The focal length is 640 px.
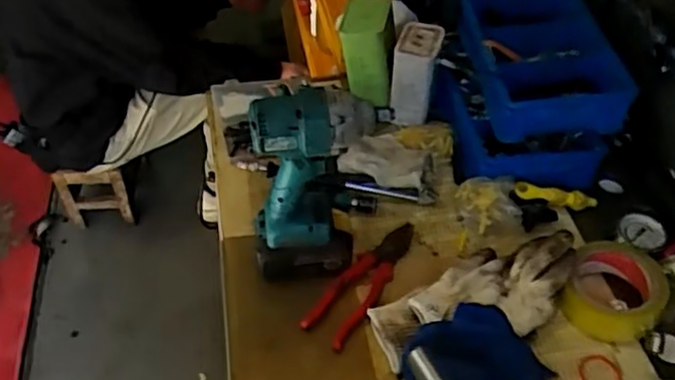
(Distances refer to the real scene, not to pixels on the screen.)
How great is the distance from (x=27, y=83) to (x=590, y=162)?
1.242 m

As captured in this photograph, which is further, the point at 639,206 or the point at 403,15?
the point at 403,15

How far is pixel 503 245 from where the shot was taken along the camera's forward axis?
2.712 feet

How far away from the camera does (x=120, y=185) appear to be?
1.707 m

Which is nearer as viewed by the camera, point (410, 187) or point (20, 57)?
point (410, 187)

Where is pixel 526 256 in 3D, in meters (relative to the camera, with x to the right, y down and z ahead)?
(0.213, 0.075, 0.740)

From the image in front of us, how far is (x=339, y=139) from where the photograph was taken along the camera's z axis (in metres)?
0.622

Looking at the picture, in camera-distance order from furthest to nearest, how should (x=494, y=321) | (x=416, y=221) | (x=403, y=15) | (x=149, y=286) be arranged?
(x=149, y=286) → (x=403, y=15) → (x=416, y=221) → (x=494, y=321)

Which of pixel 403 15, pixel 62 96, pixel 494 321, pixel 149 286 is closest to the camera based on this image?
pixel 494 321

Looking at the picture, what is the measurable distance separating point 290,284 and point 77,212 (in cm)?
123.7

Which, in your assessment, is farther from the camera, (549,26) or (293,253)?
(549,26)

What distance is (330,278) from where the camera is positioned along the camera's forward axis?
763mm

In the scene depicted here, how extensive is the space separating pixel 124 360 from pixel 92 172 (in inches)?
19.05

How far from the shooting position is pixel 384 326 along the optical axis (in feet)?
2.339

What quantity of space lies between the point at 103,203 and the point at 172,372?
0.509 m

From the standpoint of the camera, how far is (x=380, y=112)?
25.42 inches

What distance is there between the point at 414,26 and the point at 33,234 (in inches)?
54.38

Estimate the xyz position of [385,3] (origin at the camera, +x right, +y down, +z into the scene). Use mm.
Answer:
(65, -260, 891)

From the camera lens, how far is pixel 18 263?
1730 millimetres

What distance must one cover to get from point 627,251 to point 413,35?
0.390 metres

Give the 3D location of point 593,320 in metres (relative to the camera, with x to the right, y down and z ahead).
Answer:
(0.283, 0.144, 0.729)

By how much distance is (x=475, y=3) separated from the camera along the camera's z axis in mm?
963

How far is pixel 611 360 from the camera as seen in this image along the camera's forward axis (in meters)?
0.714
